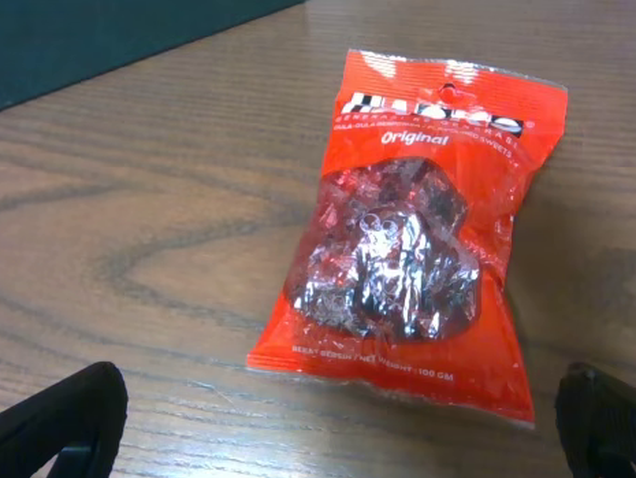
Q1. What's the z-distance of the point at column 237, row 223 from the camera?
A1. Estimated at 22.6 cm.

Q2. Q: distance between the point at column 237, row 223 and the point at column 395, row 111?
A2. ~9.7 cm

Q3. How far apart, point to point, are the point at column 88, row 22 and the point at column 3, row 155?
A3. The distance is about 8.9 cm.

